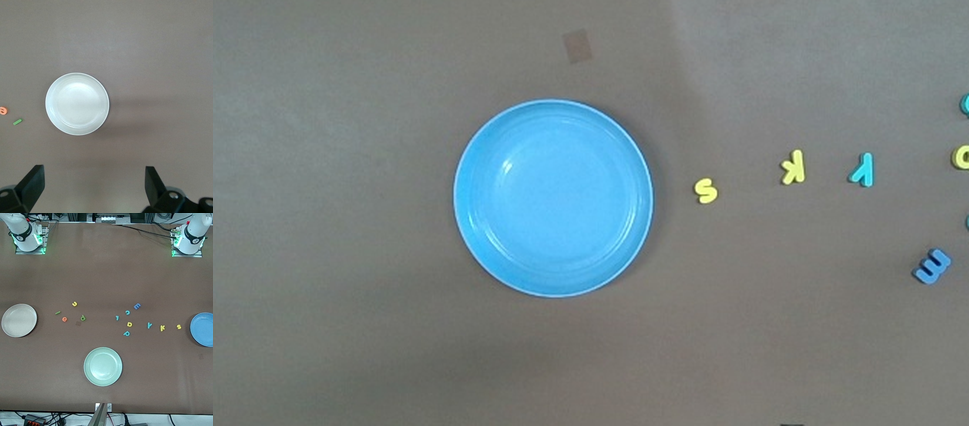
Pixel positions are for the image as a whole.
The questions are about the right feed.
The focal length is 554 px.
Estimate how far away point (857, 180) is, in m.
0.577
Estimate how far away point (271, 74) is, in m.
0.545
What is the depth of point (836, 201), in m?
0.584
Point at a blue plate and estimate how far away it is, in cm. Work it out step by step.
Location: (552, 198)
Opposite edges: (481, 126), (624, 269)
Span in pixels = sqrt((624 - 481)^2 + (269 - 126)^2) = 202 px
Physical span ≈ 19.9 cm
Distance from the camera = focal length * physical span / span in pixels = 554 * 19.9 / 202 = 54.6 cm
